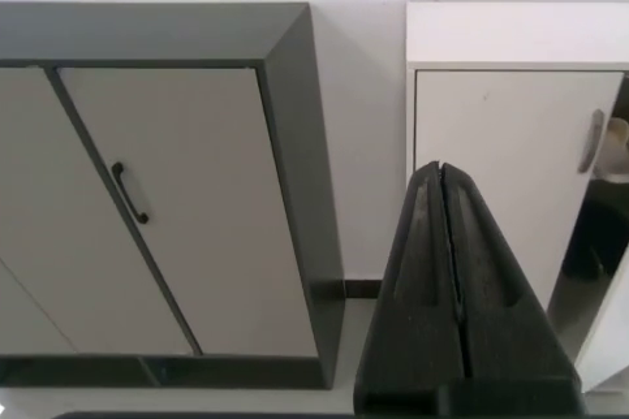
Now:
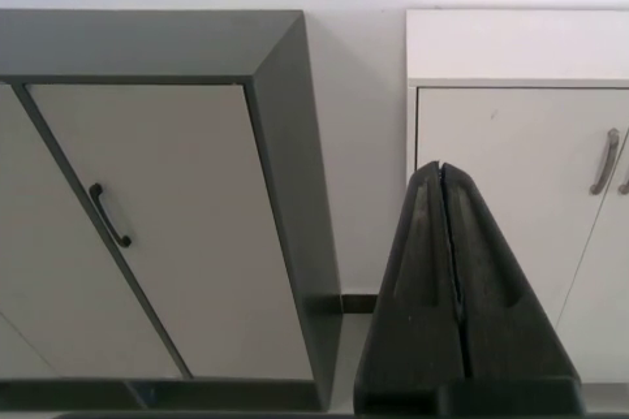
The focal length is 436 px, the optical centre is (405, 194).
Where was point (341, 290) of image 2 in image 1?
[344, 276]
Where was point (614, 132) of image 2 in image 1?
[598, 113]
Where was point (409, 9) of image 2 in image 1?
[410, 2]
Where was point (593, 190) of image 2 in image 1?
[580, 169]
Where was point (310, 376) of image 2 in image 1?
[315, 353]
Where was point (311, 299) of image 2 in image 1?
[316, 283]
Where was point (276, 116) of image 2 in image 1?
[285, 100]
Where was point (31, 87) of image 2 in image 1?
[61, 70]
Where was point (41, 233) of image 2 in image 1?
[64, 211]
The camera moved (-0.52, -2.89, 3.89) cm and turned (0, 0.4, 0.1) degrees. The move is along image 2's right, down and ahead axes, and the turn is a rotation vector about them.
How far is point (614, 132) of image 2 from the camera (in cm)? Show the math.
In image 1: (598, 113)
Lens distortion: small
Corrected for the turn = (598, 113) rotated by (0, -0.4, -0.1) degrees = (594, 113)
Parallax in x = 594 - 614 = -20 px
Pixels from centre = 594 - 405 = 189 px
Depth = (focal length × move right - pixels from centre × move ahead) / parallax = (436 × (-0.52) - 189 × 3.89) / (-20) = (-226.72 - 735.21) / (-20) = -961.93 / (-20) = 48.1 cm
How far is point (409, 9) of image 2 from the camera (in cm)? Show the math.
In image 1: (410, 2)
Lens distortion: small
Corrected for the turn = (410, 2) rotated by (0, -0.4, -0.1) degrees = (407, 2)
Parallax in y = 2 - 9 = -7 px, too small to triangulate
Depth by eye ≈ 66.8 cm
